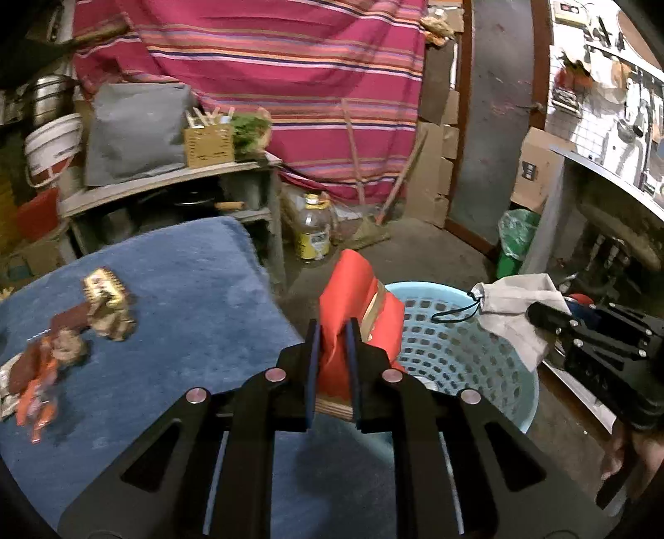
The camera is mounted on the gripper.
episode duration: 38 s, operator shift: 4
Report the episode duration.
The episode duration is 38 s.
Is the light blue perforated basket at <457, 344> more distant from the camera than 8 in? Answer in JSON.
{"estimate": true}
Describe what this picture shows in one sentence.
A black gripper holds a red item near a table covered in blue cloth and a light blue basket, in a cluttered room with a striped pink cloth hanging at the back.
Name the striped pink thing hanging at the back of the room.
A cloth
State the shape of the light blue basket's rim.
The basket's rim is round.
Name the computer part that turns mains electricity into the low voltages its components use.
The power supply unit
